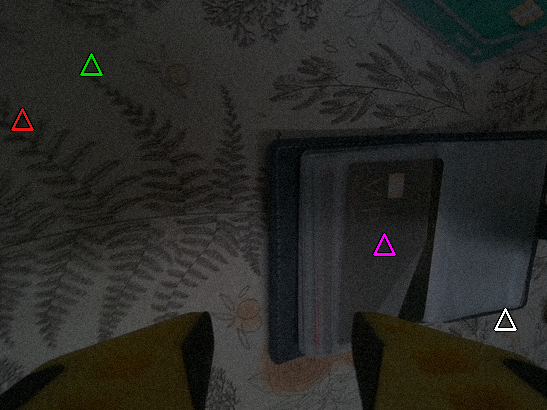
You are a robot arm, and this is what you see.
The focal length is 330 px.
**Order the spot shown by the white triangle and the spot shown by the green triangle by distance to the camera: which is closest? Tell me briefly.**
The spot shown by the green triangle is the nearer one.

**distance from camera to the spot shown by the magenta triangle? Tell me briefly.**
About 15.2 cm.

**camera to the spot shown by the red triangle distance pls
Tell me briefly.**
It's about 10.2 cm away.

